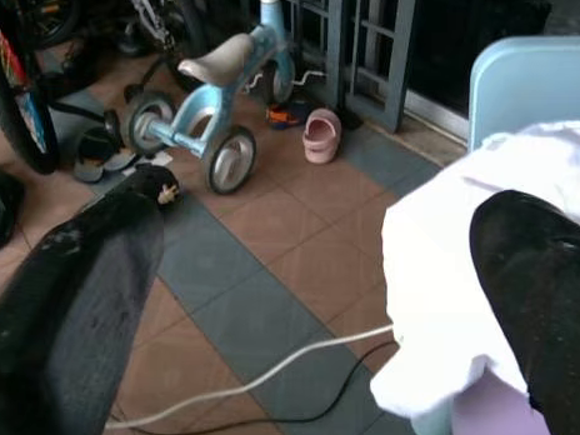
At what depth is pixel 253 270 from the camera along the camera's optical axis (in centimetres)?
108.6

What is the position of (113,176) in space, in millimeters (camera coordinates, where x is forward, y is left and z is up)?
(1306, 455, 106)

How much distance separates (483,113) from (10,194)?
114.2 cm

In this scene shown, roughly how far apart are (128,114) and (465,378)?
1.143 m

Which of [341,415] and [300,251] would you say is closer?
[341,415]

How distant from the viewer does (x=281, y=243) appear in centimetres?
113.0

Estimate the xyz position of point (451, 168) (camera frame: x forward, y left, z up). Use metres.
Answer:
(0.392, -0.126, 0.039)

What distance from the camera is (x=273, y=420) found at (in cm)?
88.4

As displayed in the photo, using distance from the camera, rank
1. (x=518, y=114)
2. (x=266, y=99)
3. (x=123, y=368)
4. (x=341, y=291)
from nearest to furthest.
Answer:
1. (x=123, y=368)
2. (x=518, y=114)
3. (x=341, y=291)
4. (x=266, y=99)

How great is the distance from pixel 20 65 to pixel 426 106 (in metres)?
1.049

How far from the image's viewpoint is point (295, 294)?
40.81 inches

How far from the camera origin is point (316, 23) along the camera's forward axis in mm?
1392

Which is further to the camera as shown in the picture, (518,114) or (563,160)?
(518,114)

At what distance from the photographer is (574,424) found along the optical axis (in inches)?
2.89

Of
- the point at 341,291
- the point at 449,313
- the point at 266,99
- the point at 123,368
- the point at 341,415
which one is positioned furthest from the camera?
the point at 266,99

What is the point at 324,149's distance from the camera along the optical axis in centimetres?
126.9

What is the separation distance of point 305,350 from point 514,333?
2.935 ft

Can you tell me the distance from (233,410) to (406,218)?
62.3 centimetres

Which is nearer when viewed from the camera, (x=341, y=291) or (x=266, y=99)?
(x=341, y=291)

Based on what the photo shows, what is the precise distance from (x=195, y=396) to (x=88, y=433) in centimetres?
90.4

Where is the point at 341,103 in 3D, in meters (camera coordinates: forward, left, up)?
(1.408, -0.147, 0.321)

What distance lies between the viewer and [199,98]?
126.2 centimetres

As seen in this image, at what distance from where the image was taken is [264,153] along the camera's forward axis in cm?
134.3
